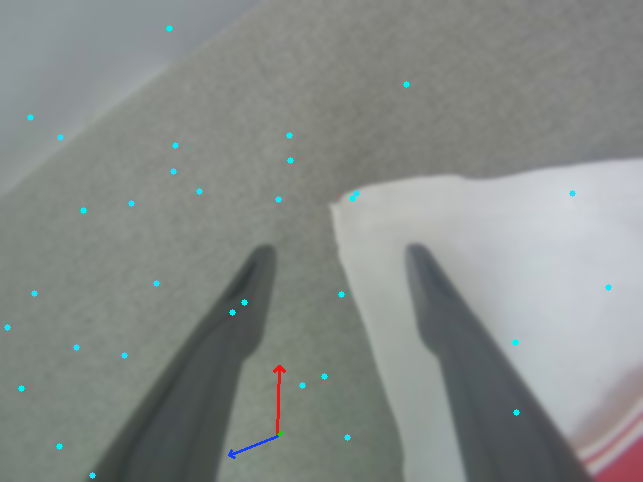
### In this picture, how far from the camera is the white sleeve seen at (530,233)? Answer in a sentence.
From the lens, the white sleeve seen at (530,233) is about 12.0 cm away.

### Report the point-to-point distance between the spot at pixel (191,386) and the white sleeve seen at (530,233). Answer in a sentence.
The spot at pixel (191,386) and the white sleeve seen at (530,233) sit about 12.2 cm from each other.

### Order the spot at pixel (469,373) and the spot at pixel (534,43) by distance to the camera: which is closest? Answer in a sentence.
Of the spot at pixel (534,43) and the spot at pixel (469,373), the one nearer the lens is the spot at pixel (469,373).

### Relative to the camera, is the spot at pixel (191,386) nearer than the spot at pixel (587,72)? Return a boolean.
true

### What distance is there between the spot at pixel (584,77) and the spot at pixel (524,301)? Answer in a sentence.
Going straight from the spot at pixel (584,77) to the spot at pixel (524,301) covers 9.5 cm.

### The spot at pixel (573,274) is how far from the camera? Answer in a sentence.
The spot at pixel (573,274) appears at a camera distance of 11.5 cm.

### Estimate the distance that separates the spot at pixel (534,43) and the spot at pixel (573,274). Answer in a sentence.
The 3D distance between the spot at pixel (534,43) and the spot at pixel (573,274) comes to 9.7 cm.

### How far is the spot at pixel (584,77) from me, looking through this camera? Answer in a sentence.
The photo places the spot at pixel (584,77) at a depth of 11.9 cm.

